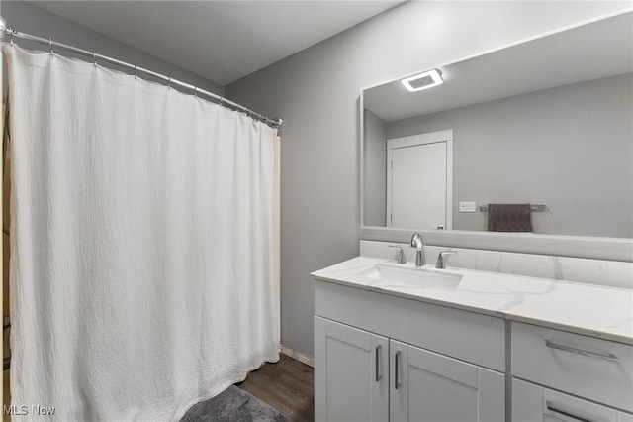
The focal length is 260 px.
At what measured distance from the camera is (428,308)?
0.94m

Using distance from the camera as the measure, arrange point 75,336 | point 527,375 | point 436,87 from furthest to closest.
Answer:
point 436,87 → point 75,336 → point 527,375

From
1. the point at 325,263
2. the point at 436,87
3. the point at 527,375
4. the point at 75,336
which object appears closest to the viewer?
the point at 527,375

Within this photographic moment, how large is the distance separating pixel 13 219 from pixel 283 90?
5.67ft

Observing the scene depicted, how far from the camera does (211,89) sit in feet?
7.96

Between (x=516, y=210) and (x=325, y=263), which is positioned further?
(x=325, y=263)

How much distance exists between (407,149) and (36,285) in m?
1.88

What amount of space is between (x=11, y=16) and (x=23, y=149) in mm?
1057

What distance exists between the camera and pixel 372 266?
1.40 meters

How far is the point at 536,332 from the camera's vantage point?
76 centimetres

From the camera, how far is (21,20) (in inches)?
56.9

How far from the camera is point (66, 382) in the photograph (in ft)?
3.60

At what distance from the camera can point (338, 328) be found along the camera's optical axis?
1163mm

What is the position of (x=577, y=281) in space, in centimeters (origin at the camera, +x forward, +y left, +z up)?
(107, -109, -30)

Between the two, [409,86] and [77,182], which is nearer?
[77,182]

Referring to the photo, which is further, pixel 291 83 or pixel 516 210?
pixel 291 83

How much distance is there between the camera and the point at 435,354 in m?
0.93

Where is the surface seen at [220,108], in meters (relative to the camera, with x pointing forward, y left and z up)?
(1.66, 0.62, 0.66)

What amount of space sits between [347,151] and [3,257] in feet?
5.78

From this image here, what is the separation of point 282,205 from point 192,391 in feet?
4.39

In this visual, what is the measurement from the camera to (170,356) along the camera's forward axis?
4.66ft

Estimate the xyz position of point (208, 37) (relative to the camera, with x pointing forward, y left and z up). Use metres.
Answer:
(1.79, 0.76, 1.21)

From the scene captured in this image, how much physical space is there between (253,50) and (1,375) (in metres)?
2.18
